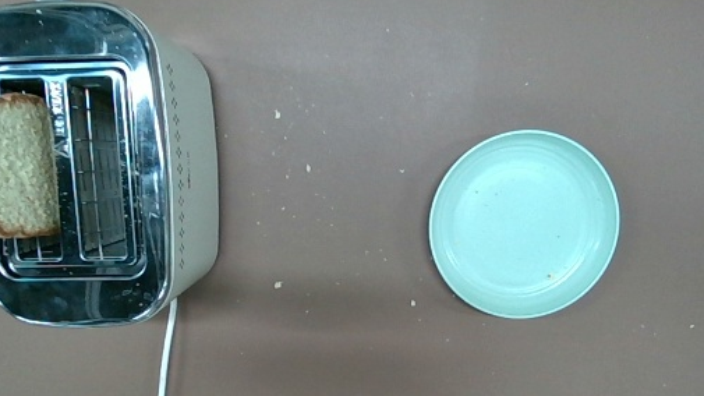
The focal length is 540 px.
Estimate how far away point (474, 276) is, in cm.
58.5
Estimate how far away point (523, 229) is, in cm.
57.7
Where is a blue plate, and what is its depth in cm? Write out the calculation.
Location: (526, 212)
Edges: (430, 223), (618, 223)
Size in pixels = 618 − 430 = 188 px
Physical size ≈ 19.6 cm
Distance from the camera = focal length × physical size / size in pixels = 540 × 19.6 / 188 = 56.3 cm
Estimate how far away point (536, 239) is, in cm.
57.8
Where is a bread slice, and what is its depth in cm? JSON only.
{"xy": [2, 140], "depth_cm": 37.7}
